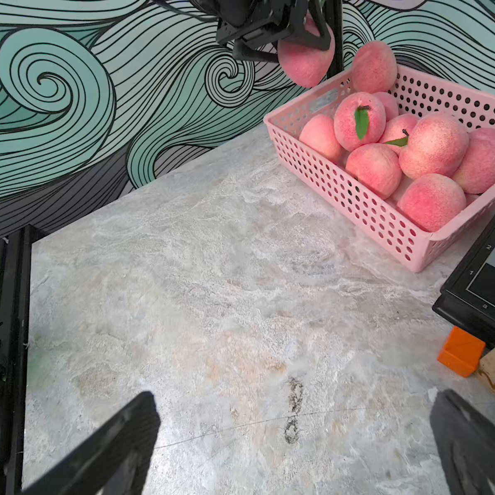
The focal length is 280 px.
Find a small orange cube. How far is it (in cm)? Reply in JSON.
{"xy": [460, 355], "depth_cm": 26.3}
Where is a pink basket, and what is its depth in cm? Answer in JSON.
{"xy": [424, 94], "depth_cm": 47.7}
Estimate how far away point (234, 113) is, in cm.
63.1
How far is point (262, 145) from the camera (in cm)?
56.6
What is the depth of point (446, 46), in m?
0.450
